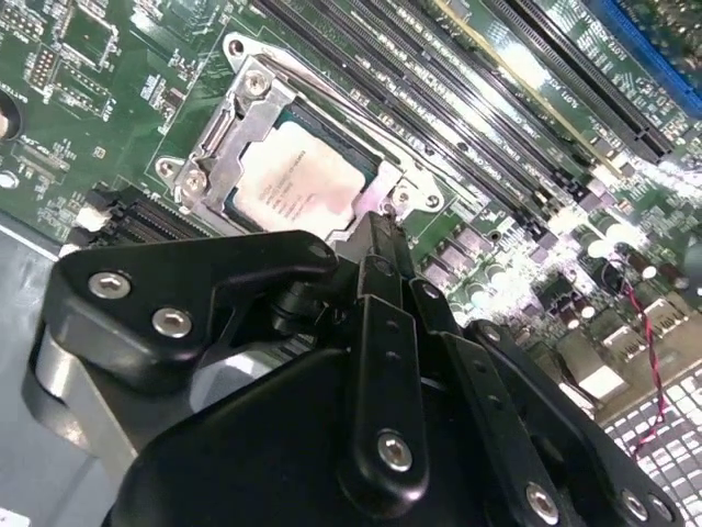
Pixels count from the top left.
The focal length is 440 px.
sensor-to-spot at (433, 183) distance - 7.0 inches
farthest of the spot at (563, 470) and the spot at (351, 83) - the spot at (351, 83)
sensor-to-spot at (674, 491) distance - 6.2 inches
